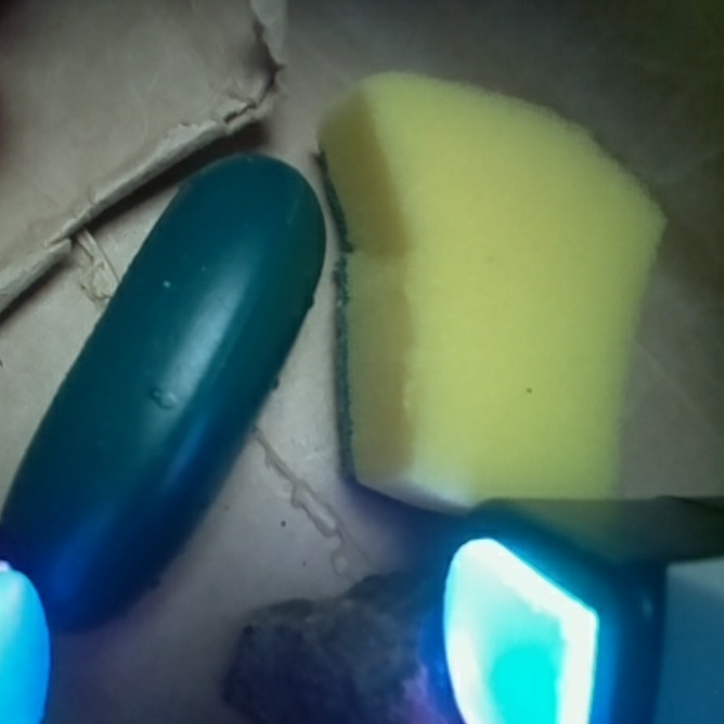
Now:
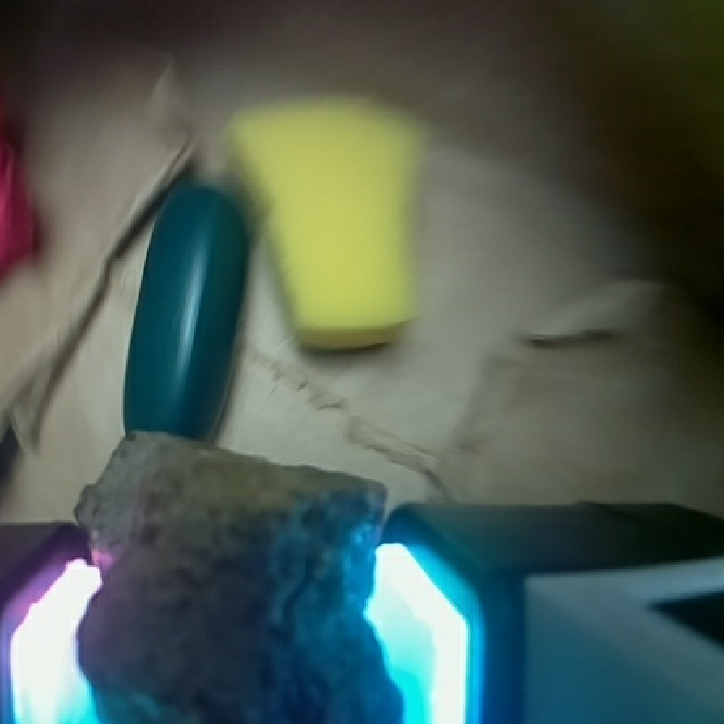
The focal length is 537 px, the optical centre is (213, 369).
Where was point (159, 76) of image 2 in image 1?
out of view
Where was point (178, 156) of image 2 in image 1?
[244, 110]
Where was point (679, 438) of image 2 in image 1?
out of view
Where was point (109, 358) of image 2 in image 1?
[28, 387]
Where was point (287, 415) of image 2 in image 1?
[288, 570]
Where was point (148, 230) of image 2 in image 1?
[157, 204]
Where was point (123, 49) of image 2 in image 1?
out of view
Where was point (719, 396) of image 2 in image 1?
out of view
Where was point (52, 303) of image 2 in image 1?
out of view
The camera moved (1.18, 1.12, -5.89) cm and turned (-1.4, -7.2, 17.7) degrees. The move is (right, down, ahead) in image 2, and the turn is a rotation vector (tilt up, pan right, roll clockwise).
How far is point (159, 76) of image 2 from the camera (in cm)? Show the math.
Match in image 1: out of view, so can't triangulate
Estimated depth ≈ 14.9 cm
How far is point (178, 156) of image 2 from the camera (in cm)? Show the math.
Match in image 1: (244, 110)
Lens distortion: small
Without the rotation = (244, 110) rotated by (1.4, 7.2, -17.7) degrees = (228, 85)
Disparity in y = 85 − 156 = -71 px
Pixels from centre = 85 − 369 = -284 px
Depth = (focal length × move down − pixels from centre × move ahead) / disparity = (537 × 1.12 − (-284) × (-5.89)) / (-71) = (601.44 − 1672.76) / (-71) = -1071.32 / (-71) = 15.1 cm
